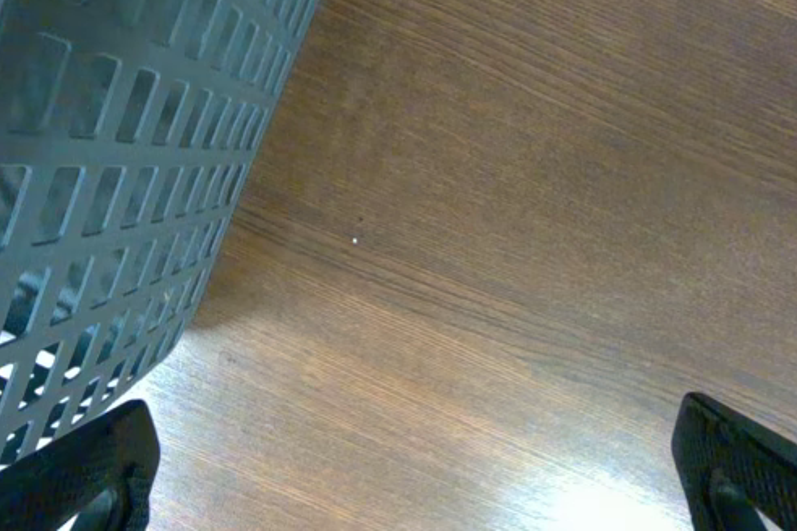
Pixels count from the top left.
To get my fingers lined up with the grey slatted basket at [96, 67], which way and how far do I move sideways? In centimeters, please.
9.4cm to the left
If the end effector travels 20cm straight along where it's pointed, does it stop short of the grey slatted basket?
no
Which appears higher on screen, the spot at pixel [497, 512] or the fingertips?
the fingertips
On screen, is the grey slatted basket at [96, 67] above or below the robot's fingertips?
above
